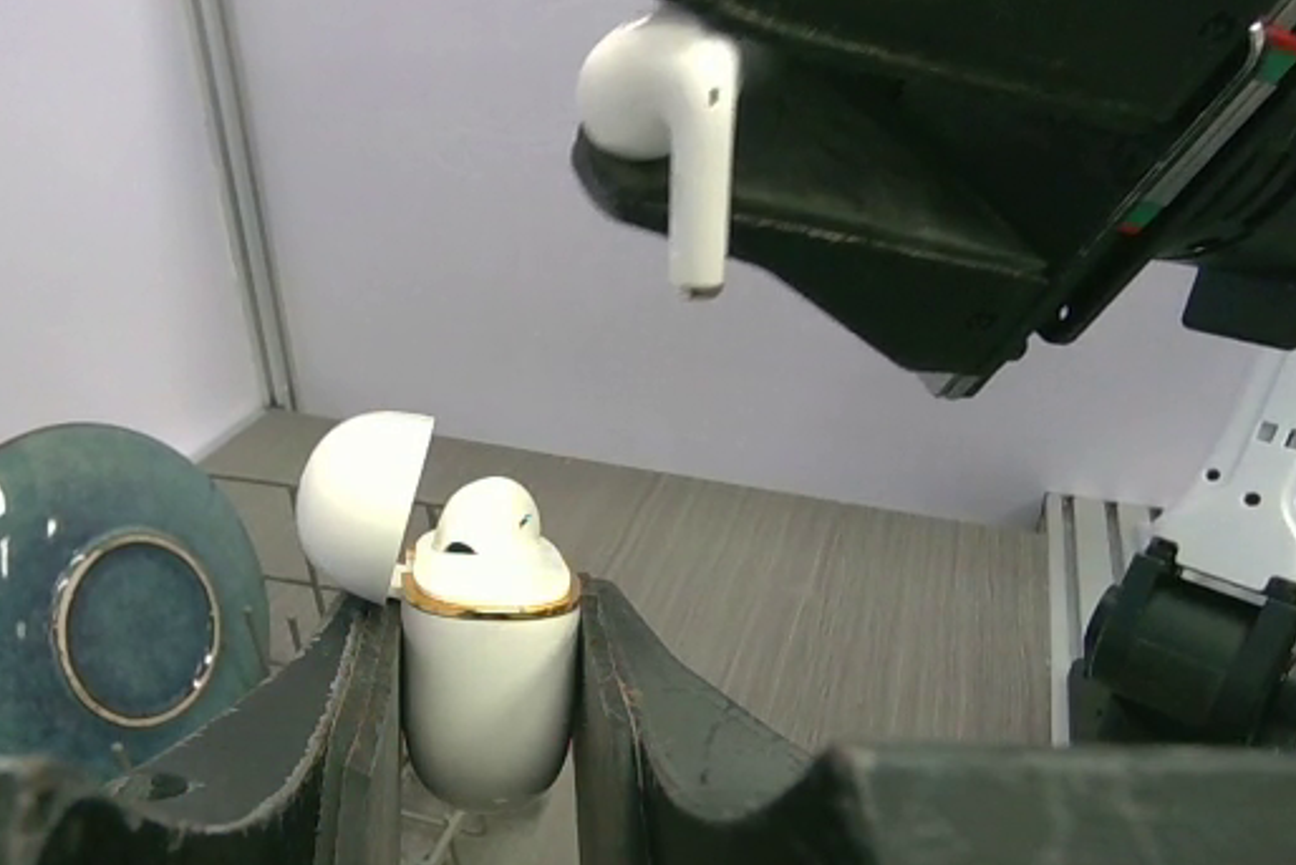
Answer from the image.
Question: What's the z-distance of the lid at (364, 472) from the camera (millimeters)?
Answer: ~121 mm.

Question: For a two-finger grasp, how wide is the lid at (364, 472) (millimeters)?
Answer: ~14 mm.

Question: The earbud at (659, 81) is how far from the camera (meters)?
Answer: ~0.102 m.

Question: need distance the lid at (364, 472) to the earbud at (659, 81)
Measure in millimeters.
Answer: ~56 mm.

